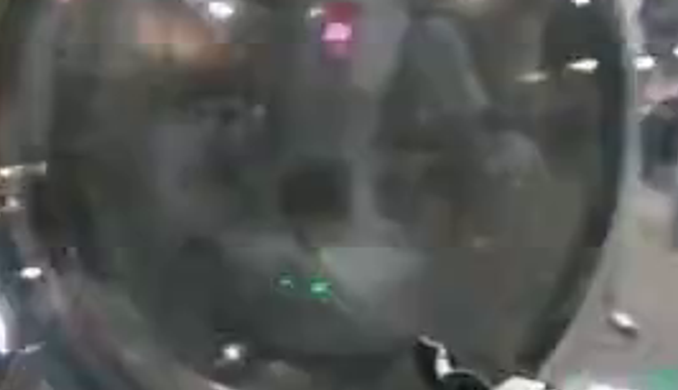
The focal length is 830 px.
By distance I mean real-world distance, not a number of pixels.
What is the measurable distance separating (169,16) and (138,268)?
168 mm

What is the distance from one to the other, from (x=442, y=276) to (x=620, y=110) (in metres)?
0.130

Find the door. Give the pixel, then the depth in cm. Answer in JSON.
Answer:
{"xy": [317, 62], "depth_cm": 48.0}

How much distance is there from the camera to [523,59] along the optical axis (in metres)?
0.428

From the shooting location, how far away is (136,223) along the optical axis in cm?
54.4

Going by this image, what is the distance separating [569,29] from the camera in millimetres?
411

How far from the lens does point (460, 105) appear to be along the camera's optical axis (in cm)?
44.9

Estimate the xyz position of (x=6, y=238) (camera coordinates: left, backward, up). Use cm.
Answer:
(22.4, -53.5, -3.0)

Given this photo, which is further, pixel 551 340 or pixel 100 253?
pixel 100 253

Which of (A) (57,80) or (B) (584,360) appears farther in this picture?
(A) (57,80)

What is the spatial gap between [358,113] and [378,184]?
0.041m

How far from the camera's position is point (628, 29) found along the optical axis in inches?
14.83

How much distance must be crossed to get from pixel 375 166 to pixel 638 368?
16.4 cm

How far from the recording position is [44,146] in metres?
0.550

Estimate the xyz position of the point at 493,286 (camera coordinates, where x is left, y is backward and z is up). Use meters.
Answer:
(-0.076, -0.449, -0.046)

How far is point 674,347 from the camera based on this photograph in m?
0.387

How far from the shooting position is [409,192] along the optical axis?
468 millimetres
